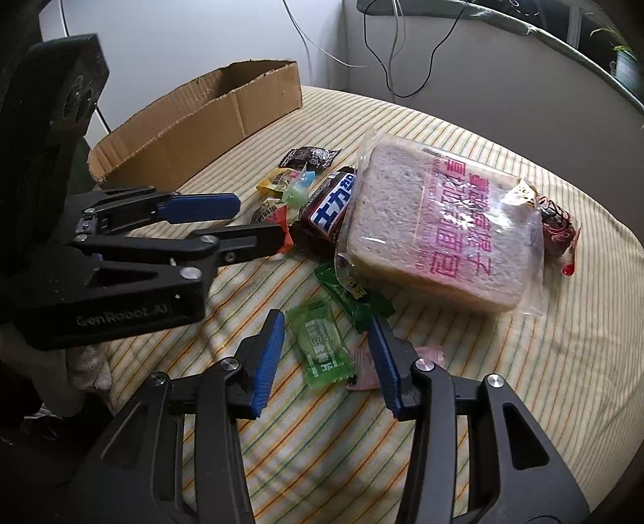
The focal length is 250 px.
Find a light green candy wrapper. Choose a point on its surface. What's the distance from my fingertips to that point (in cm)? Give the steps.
Where the fingertips would meet: at (325, 323), depth: about 12.9 cm
Light green candy wrapper: at (327, 359), depth: about 11.2 cm
Ahead = object depth - fingertip depth = 11.2 - 12.9 = -1.7 cm
Right of the fingertips: about 0.1 cm
Down from the fingertips: about 1.4 cm
Distance = sqrt(ahead^2 + right^2 + down^2) = sqrt((-1.7)^2 + 0.1^2 + 1.4^2) = 2.2 cm
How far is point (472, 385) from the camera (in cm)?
6.5
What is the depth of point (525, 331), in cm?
10.8
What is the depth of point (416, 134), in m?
0.222
